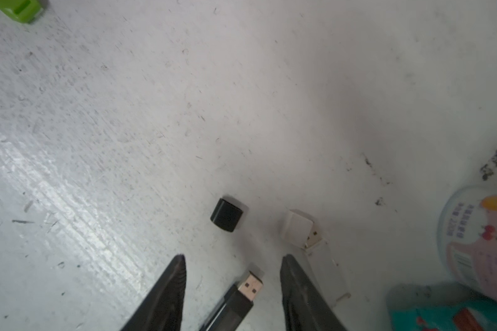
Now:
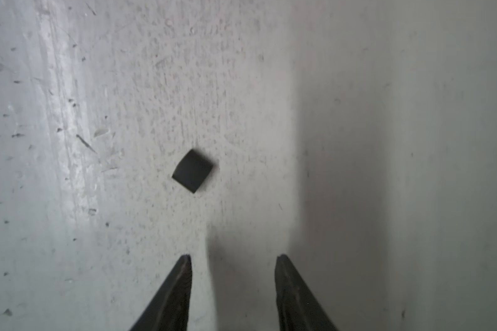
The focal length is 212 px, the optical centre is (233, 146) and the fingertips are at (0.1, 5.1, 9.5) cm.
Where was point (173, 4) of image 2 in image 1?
[15, 83]
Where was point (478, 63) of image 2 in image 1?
out of view
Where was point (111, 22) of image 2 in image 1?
out of view
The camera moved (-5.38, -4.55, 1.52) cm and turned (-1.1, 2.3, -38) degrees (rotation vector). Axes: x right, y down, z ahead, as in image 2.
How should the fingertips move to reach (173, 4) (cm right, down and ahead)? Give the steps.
Match in image 1: (15, 83)
Lens distortion: small
Corrected for the turn = (15, 83) rotated by (1.1, -2.3, 38) degrees = (87, -54)
Disparity in x = 87 - 173 = -86 px
Pixels from centre = 87 - 233 = -146 px
Depth = (focal length * move right - pixels from centre * move ahead) / disparity = (212 * (-5.38) - (-146) * 1.52) / (-86) = (-1140.56 - (-221.92)) / (-86) = -918.64 / (-86) = 10.7 cm
Right of the camera ~ -3.0 cm
Down from the camera ~ -6.7 cm
From the fingertips = (right, down, depth) - fingertips = (-3.0, -6.7, 10.7) - (0.1, 5.1, 9.5) = (-3.1, -11.8, 1.2) cm
Would the fingertips close on that exact spot? no
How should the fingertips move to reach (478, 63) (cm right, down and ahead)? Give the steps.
Match in image 1: out of view, so can't triangulate
Estimated depth ~ 13.7 cm
Right of the camera ~ 15.9 cm
Down from the camera ~ -5.1 cm
From the fingertips = (right, down, depth) - fingertips = (15.9, -5.1, 13.7) - (0.1, 5.1, 9.5) = (15.8, -10.2, 4.2) cm
Would the fingertips close on that exact spot? no
